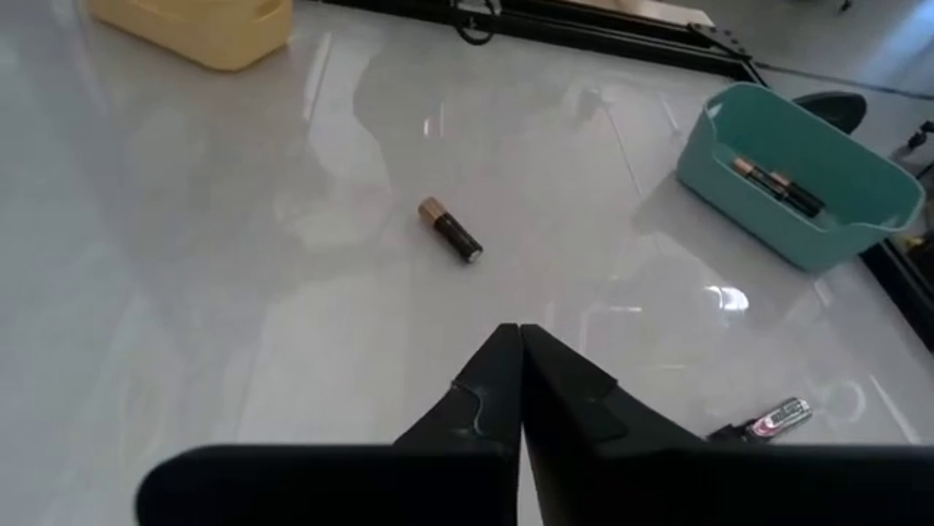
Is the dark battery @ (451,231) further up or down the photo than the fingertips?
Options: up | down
up
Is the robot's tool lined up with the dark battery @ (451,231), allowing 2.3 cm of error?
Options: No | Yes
No
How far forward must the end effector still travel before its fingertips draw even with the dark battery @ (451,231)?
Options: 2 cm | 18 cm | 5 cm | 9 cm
18 cm
